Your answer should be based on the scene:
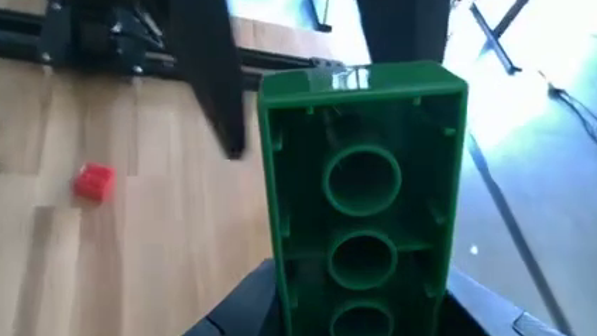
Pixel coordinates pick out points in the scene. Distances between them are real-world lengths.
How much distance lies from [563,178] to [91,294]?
2.624m

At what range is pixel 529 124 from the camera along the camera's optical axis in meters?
2.724

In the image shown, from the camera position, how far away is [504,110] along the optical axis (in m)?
2.732

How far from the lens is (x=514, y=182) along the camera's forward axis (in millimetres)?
2287

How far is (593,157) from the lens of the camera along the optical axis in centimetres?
273.5

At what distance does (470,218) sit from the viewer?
79.18 inches

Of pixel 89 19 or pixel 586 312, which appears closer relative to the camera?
pixel 89 19

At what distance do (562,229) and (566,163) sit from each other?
59.2 cm

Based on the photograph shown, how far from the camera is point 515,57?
3235 mm

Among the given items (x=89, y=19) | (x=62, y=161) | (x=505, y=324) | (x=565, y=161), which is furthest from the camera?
(x=565, y=161)

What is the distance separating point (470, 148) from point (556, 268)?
0.713m

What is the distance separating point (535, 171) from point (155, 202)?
2376 millimetres

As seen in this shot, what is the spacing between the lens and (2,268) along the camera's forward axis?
0.428 metres

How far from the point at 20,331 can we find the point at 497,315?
0.447 metres

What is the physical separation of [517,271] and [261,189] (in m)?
1.665

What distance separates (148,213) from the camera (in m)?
0.519

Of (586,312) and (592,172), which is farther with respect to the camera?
(592,172)

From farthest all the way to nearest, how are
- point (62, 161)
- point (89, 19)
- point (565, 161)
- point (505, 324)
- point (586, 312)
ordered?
1. point (565, 161)
2. point (586, 312)
3. point (89, 19)
4. point (62, 161)
5. point (505, 324)

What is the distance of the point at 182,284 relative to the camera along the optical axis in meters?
0.478

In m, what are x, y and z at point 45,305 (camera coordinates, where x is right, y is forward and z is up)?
(-0.235, 0.419, -0.129)

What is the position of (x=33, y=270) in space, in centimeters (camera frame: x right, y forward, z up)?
(-25.6, 43.7, -9.9)

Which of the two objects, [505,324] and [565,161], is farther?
[565,161]

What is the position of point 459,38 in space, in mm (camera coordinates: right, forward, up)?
(1103, 3164, 879)
